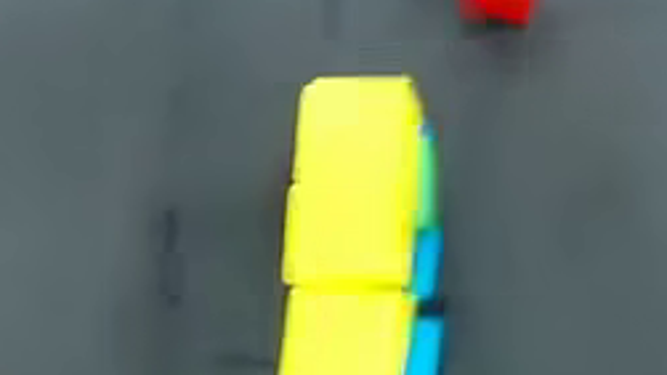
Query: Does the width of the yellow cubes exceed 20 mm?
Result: yes
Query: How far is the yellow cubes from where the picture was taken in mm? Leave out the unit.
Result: 156
